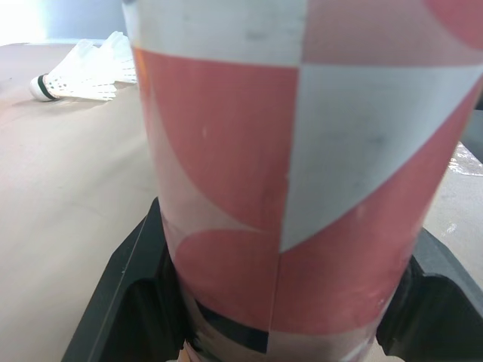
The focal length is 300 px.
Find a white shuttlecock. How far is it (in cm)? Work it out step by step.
Position in the image: (84, 75)
Opposite edges: (72, 48), (72, 96)
Apparent size = 96 − 48 = 48 px
Real size ≈ 4.8 cm
Distance = focal length × real size / apparent size = 300 × 4.8 / 48 = 30.0 cm
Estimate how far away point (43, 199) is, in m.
0.152
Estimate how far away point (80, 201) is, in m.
0.150
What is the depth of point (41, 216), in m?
0.140
